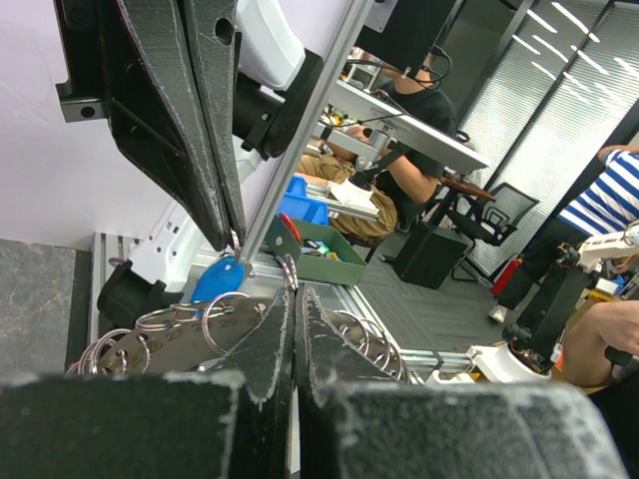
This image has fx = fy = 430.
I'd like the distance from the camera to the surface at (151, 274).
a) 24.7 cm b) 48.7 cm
b) 48.7 cm
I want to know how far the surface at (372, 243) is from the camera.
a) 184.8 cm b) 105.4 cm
a) 184.8 cm
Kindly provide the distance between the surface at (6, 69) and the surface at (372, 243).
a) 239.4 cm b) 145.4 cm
b) 145.4 cm
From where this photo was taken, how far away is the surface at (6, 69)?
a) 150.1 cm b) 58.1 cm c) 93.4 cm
b) 58.1 cm
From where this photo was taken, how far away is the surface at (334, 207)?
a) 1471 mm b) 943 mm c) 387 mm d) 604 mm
a) 1471 mm
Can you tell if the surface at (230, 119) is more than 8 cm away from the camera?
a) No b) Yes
b) Yes
